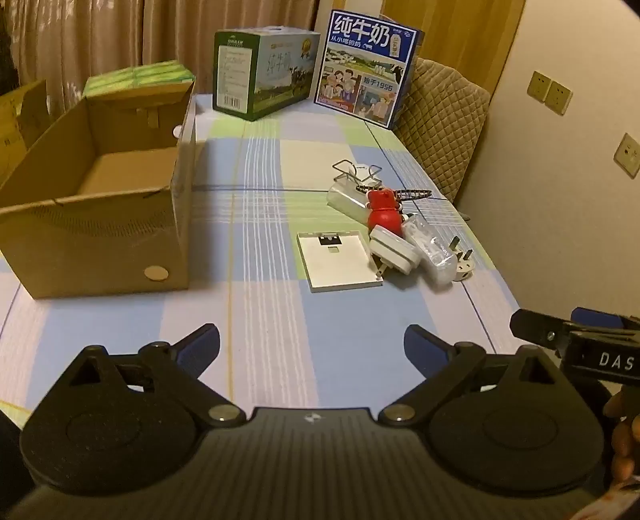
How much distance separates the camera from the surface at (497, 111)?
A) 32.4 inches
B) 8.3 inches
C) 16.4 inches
A) 32.4 inches
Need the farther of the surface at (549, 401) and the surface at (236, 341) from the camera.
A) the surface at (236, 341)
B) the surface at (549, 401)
A) the surface at (236, 341)
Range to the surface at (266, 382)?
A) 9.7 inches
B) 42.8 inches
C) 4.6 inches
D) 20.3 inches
A) 9.7 inches
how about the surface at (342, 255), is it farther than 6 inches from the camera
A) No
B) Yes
B) Yes
